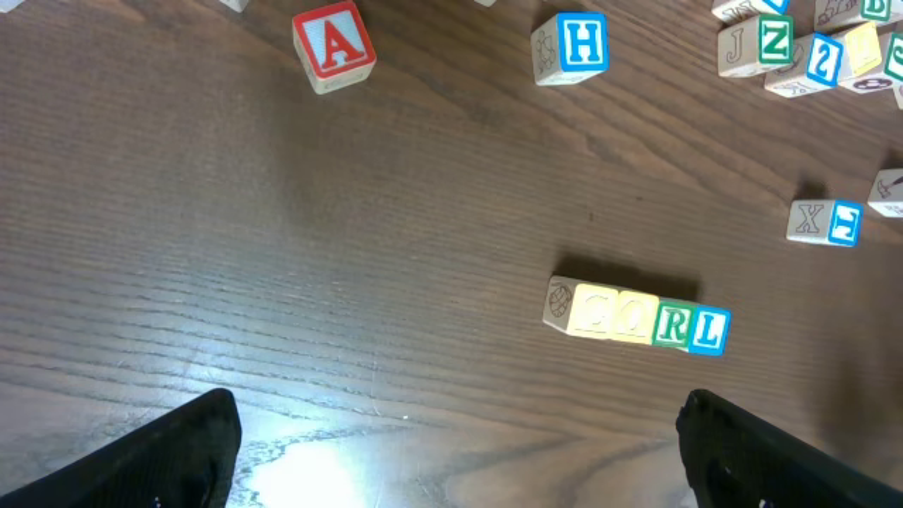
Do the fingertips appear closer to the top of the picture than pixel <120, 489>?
Yes.

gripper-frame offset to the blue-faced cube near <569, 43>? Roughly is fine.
Move 6 cm to the right, 7 cm up and 19 cm forward.

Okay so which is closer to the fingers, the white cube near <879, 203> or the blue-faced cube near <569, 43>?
The blue-faced cube is closer.

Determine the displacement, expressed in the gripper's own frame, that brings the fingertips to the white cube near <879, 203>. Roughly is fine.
Using the gripper's own axes, the move from the fingertips to the white cube near <879, 203> is 34 cm to the right, 5 cm down and 28 cm forward.

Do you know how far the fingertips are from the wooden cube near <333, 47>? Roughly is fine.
Approximately 18 cm.

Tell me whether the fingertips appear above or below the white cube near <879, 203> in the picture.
In the picture, the fingertips are below the white cube near <879, 203>.

